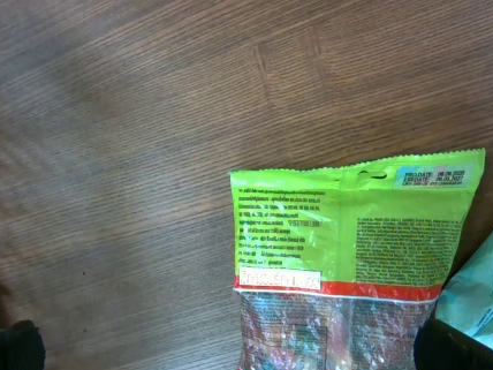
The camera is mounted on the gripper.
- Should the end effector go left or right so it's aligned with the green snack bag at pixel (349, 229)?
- Right
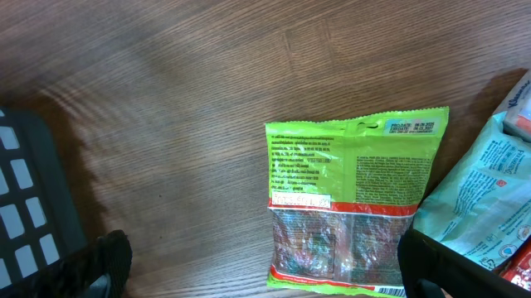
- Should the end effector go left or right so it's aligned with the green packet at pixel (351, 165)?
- Right
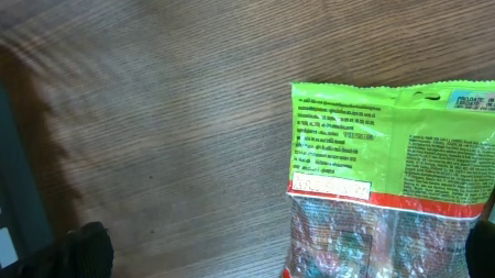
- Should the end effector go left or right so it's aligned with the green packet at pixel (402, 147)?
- Right
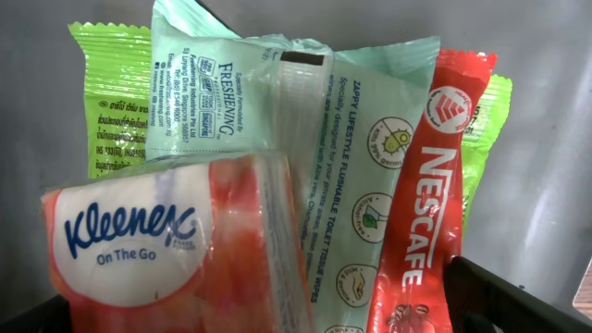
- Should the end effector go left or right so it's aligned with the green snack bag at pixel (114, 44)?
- Left
